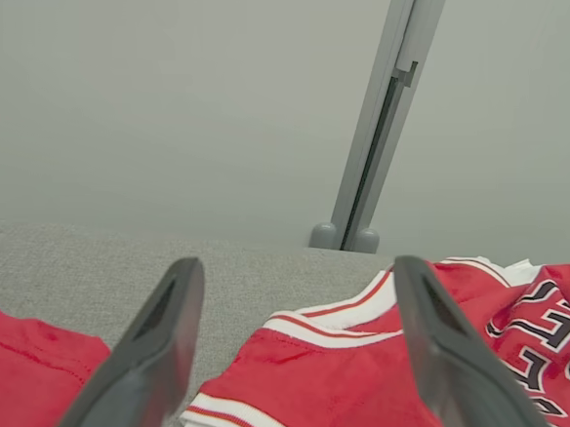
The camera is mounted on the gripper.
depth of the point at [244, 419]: 21 centimeters
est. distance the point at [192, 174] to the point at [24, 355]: 48 centimeters
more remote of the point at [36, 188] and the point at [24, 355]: The point at [36, 188]
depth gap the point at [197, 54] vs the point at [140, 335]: 53 centimeters
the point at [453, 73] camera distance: 65 centimeters
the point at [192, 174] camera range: 68 centimeters
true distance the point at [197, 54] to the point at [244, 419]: 50 centimeters
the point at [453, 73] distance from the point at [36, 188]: 59 centimeters
